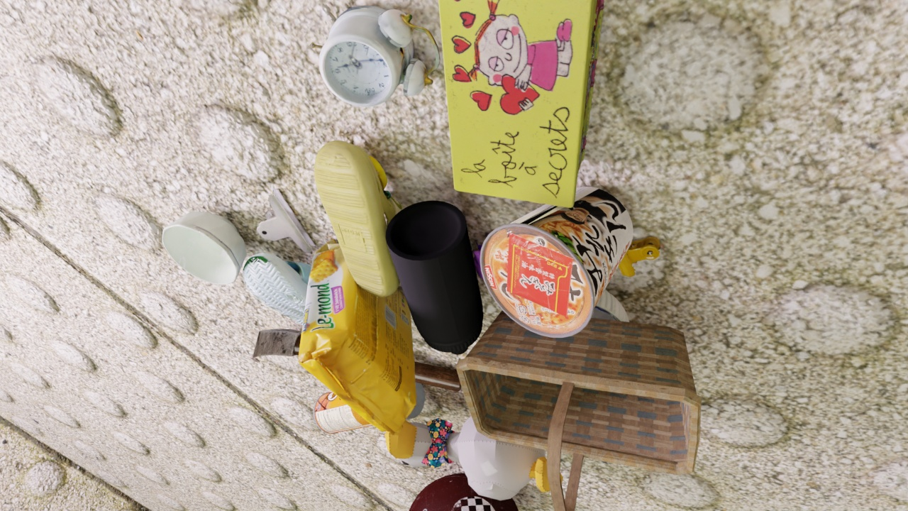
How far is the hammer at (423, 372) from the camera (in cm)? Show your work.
Edge pixels: (256, 340), (456, 373)
Physical size parallel to the image plane ≈ 30.0 cm
Size in the image = sqrt((456 - 256)^2 + (373 - 340)^2) = 203 px
Focal length ≈ 650 px
Distance from the camera = focal length * physical size / size in the image = 650 * 30.0 / 203 = 96.1 cm
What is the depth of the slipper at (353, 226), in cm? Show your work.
Edge pixels: (335, 140), (393, 293)
Physical size parallel to the image plane ≈ 18.7 cm
Size in the image = sqrt((393 - 335)^2 + (293 - 140)^2) = 164 px
Distance from the camera = focal length * physical size / size in the image = 650 * 18.7 / 164 = 74.1 cm
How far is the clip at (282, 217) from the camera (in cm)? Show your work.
Edge pixels: (273, 190), (313, 251)
Physical size parallel to the image plane ≈ 9.9 cm
Size in the image = sqrt((313 - 273)^2 + (251 - 190)^2) = 73 px
Distance from the camera = focal length * physical size / size in the image = 650 * 9.9 / 73 = 88.2 cm
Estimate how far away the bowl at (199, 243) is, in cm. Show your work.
Edge pixels: (164, 247), (246, 247)
Physical size parallel to the image plane ≈ 11.6 cm
Size in the image = 246 - 164 = 82 px
Distance from the camera = focal length * physical size / size in the image = 650 * 11.6 / 82 = 92.0 cm
